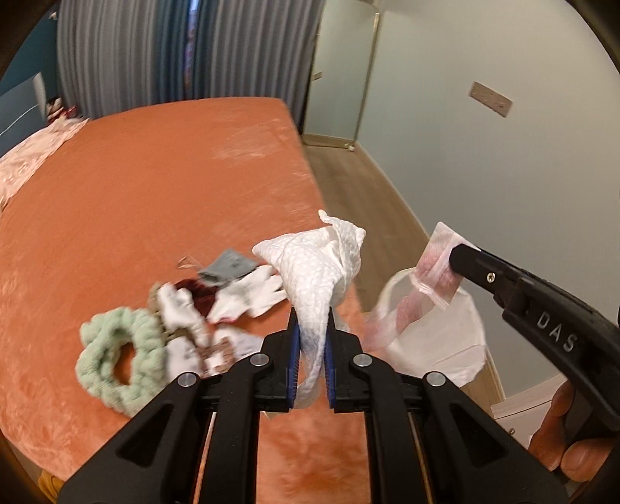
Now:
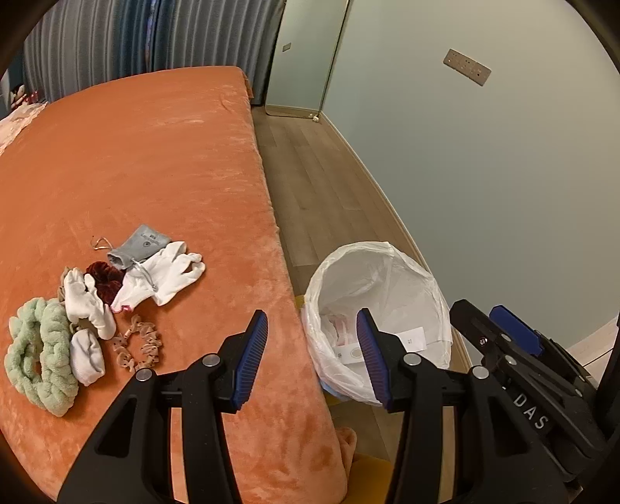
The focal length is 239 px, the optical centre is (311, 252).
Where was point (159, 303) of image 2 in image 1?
[253, 315]
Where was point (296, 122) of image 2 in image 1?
[333, 152]
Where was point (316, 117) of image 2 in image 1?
[351, 147]
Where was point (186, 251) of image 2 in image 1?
[275, 273]
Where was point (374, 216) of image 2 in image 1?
[411, 244]
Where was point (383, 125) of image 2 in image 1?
[417, 156]
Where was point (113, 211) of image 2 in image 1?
[193, 233]
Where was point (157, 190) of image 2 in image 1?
[235, 218]
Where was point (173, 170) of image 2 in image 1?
[247, 200]
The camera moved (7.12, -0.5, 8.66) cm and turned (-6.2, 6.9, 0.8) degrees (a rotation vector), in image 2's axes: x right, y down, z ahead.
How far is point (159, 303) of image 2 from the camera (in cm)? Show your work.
Same point in image 1: (253, 315)
Lens distortion: too large to triangulate
Estimated depth ≈ 26.1 cm
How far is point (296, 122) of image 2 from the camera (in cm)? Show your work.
Same point in image 1: (333, 152)
Lens distortion: too large to triangulate
Estimated depth ≈ 173.2 cm
